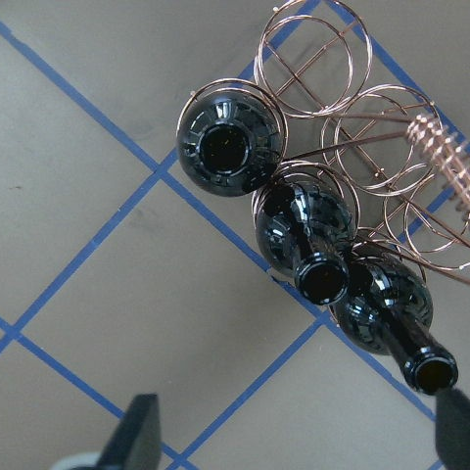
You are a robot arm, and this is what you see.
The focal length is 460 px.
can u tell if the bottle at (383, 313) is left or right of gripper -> Right.
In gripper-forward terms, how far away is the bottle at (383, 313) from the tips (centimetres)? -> Roughly 14.9 centimetres.
